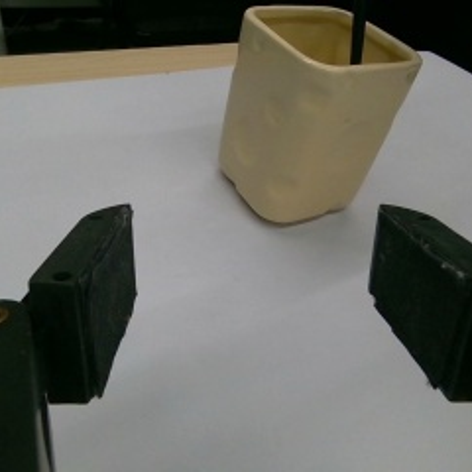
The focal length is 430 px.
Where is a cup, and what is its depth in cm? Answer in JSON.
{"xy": [313, 105], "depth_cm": 21.5}
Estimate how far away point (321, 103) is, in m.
0.213
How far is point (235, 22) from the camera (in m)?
1.140
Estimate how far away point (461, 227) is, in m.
0.315
